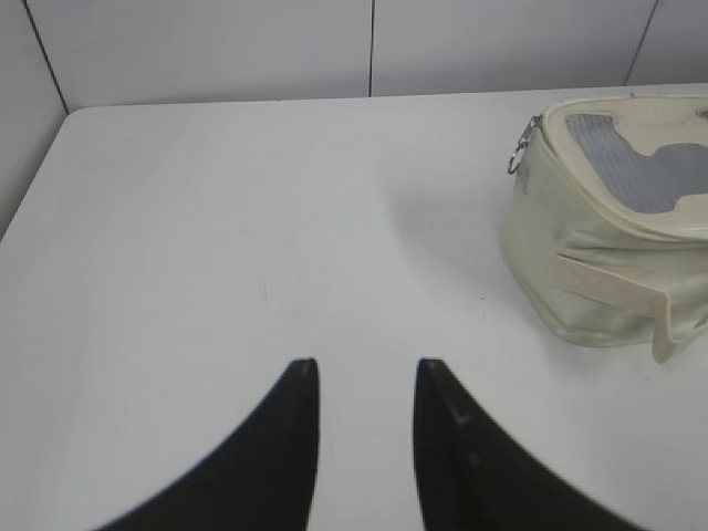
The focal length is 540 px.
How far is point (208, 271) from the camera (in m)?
0.510
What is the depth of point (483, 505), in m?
0.067
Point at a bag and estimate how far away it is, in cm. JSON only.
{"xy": [603, 254], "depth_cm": 38.5}
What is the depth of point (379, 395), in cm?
41.6
